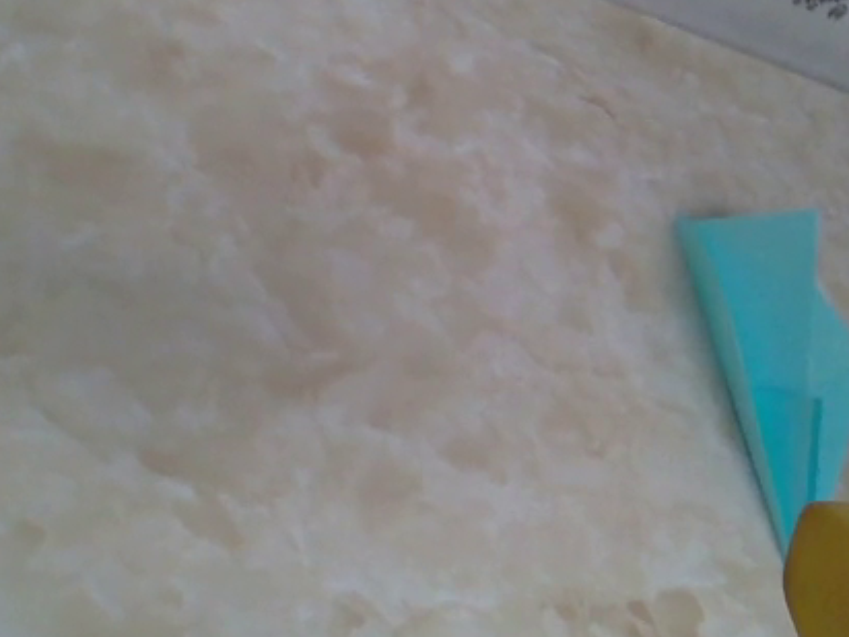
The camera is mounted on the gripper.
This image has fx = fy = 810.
Q1. Are the gripper fingertips closer than 30 cm to the paper plane at (794,365)?
A: Yes B: No
A1. B

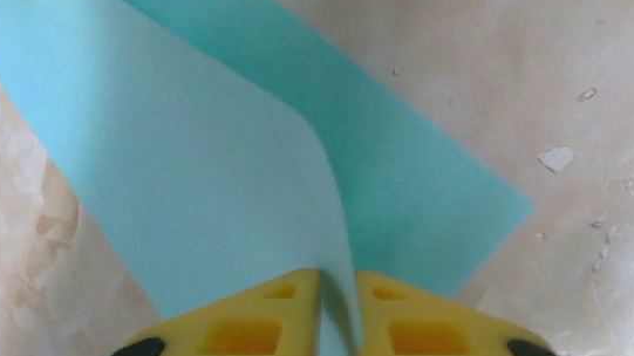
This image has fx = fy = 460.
Q2. Are the gripper fingertips closer than 10 cm to the paper at (202,176)?
A: Yes B: No
A2. A

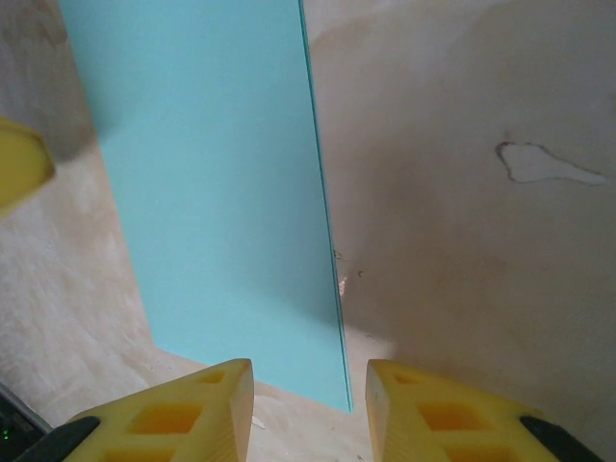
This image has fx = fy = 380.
Q3. Are the gripper fingertips closer than 4 cm to the turquoise paper at (197,84)?
A: No B: Yes
A3. A

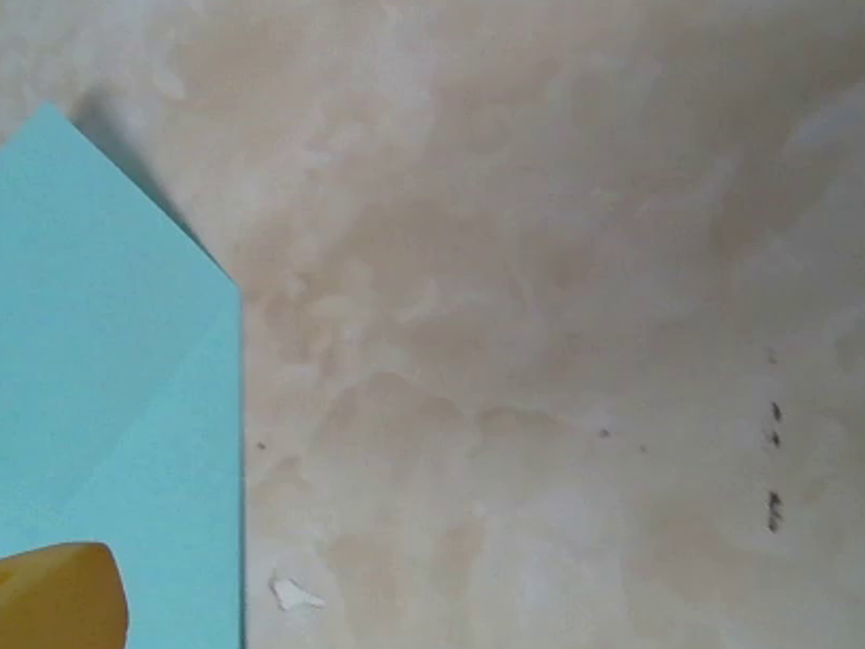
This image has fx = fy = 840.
Q4. Are the gripper fingertips closer than 40 cm to the paper at (47,337)?
A: No B: Yes
A4. B

